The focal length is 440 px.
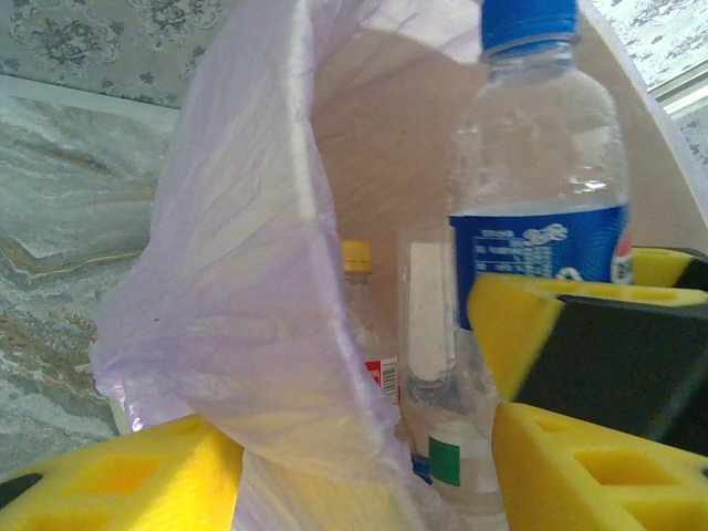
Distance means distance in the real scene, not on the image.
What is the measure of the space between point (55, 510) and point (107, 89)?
0.399 metres

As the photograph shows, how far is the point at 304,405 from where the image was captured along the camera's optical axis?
2.67 inches

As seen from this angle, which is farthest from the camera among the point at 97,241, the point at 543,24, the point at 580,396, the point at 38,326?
the point at 97,241

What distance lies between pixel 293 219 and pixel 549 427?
0.191ft

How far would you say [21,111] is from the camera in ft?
1.035

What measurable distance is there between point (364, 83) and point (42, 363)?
268 millimetres

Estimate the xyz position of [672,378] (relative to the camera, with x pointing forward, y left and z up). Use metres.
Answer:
(0.096, -0.070, -0.025)

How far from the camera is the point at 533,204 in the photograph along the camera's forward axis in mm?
135

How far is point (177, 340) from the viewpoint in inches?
3.19

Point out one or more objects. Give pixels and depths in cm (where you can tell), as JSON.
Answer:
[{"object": "thin translucent bag", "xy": [256, 278]}, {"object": "yellow-capped bottle", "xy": [354, 258], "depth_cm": 23.8}]

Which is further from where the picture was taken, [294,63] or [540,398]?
[540,398]

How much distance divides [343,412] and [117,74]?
395 millimetres

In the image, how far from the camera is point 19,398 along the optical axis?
0.267 meters

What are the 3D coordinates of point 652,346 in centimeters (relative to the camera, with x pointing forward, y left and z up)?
(9.8, -6.7, -1.8)

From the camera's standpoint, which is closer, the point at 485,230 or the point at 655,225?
the point at 485,230

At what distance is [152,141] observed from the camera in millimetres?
371

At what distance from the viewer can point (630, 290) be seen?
0.381ft

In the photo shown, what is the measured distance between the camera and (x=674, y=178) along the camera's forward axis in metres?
0.231
